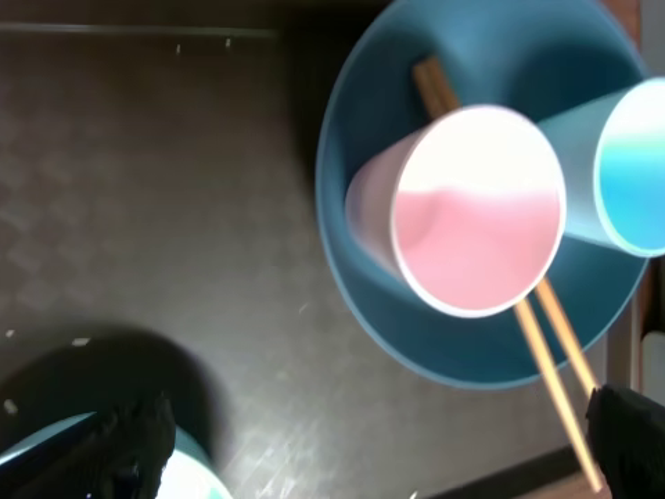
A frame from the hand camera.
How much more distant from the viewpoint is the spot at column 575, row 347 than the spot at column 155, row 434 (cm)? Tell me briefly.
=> by 12.2 cm
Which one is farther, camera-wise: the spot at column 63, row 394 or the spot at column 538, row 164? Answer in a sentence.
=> The spot at column 63, row 394 is the more distant one.
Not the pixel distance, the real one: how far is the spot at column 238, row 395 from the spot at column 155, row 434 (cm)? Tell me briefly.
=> About 14.0 cm, straight-line.
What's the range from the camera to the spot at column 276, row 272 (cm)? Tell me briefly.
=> About 23.3 cm from the camera.
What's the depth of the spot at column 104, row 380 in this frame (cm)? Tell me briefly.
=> Roughly 21.7 cm from the viewpoint.
